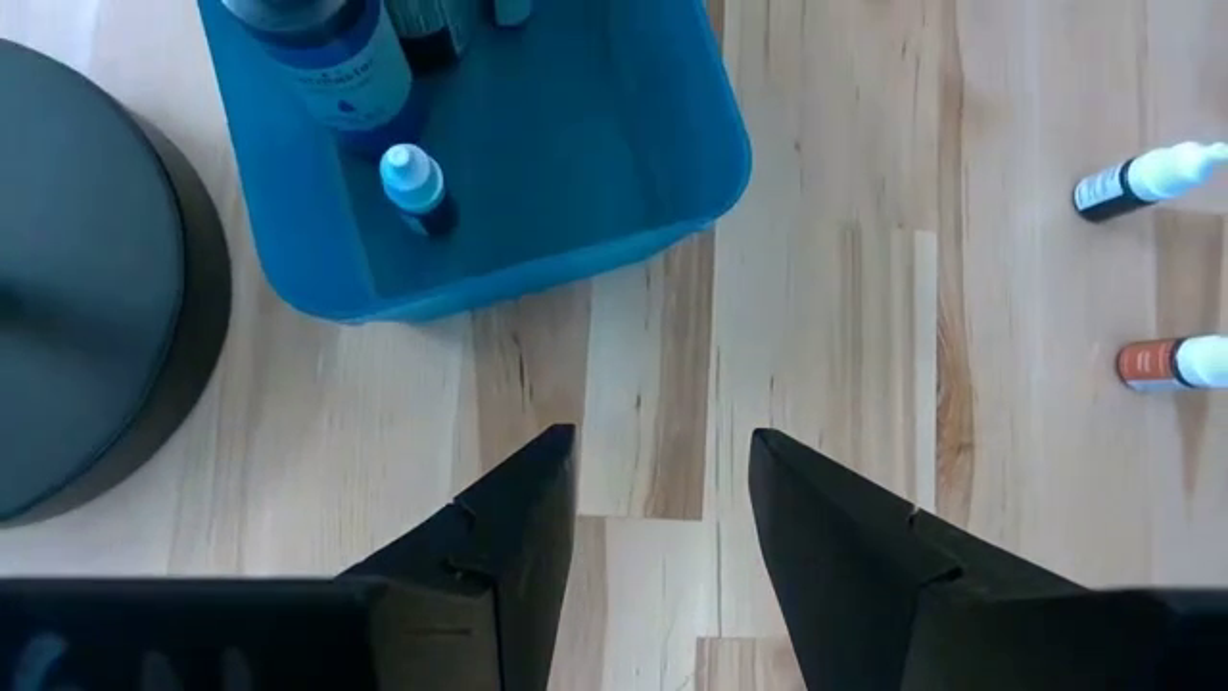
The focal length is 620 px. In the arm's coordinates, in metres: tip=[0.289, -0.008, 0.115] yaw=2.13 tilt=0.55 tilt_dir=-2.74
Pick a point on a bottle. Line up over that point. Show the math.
Bottle: pixel (1161, 173)
Spot straight below the gripper: (619, 468)
Offset right in the picture ~ 0.186 m
Offset up in the picture ~ 0.099 m
Picture right, in the arm's axes = (cos(yaw), sin(yaw)) = (cos(2.13), sin(2.13)) = (-0.531, 0.848)
Picture up, in the arm's axes = (-sin(yaw), cos(yaw)) = (-0.848, -0.531)
Move = offset right * picture right + offset up * picture up = 0.186 * (-0.531, 0.848) + 0.099 * (-0.848, -0.531) = (-0.183, 0.105) m
Target = tip + move = (0.289, -0.008) + (-0.183, 0.105) = (0.106, 0.097) m
Distance to move = sqrt((-0.183)**2 + 0.105**2) = 0.211 m
Already lined up (within 0.02 m)? 0.211 >= 0.02, so no
